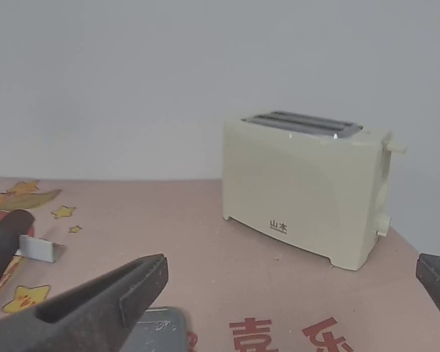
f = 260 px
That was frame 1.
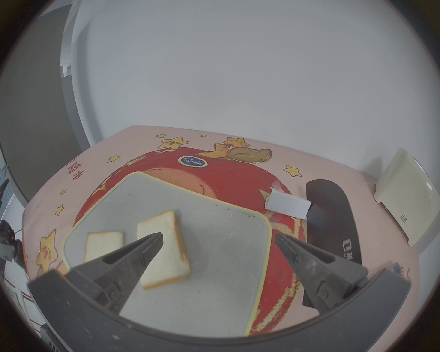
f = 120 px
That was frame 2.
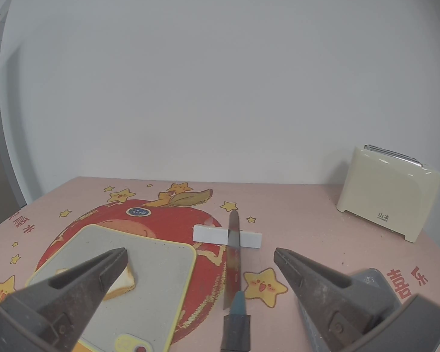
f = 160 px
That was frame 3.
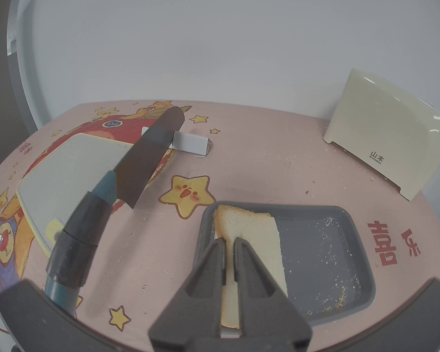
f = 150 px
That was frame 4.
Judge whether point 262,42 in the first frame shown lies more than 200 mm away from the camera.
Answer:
Yes
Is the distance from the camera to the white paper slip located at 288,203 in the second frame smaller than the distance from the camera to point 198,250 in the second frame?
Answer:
No
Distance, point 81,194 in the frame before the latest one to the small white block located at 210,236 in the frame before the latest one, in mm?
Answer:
Looks like 443 mm.
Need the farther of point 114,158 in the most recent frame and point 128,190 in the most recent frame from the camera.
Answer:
That's point 114,158 in the most recent frame.
